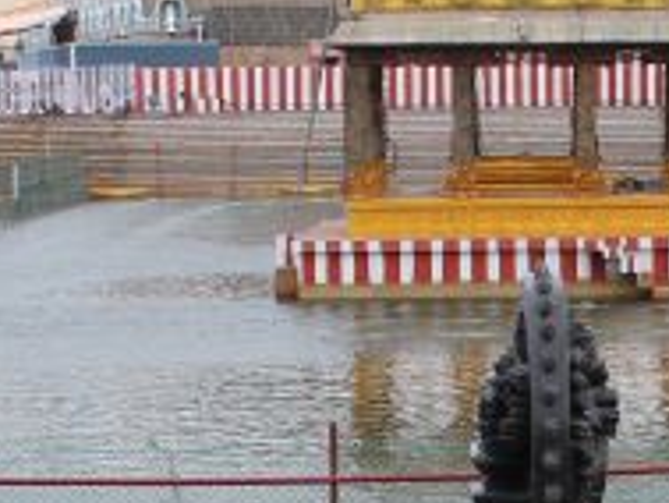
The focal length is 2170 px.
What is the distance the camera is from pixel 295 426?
67.0ft

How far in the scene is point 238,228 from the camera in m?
46.6

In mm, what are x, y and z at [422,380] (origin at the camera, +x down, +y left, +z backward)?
(1377, -967, -23279)

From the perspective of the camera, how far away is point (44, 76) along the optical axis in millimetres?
66784

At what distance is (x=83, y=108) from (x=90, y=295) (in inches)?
1326

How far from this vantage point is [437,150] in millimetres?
62697

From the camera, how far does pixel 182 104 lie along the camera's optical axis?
66.3 meters

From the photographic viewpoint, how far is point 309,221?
1842 inches

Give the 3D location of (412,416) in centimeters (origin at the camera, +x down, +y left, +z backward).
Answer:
(158, -77, -2091)

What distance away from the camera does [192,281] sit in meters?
34.7

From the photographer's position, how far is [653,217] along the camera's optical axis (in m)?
31.8

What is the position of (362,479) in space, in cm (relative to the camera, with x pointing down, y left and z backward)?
(126, -17, -1212)

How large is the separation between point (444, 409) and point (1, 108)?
151 ft

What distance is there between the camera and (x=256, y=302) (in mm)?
31270
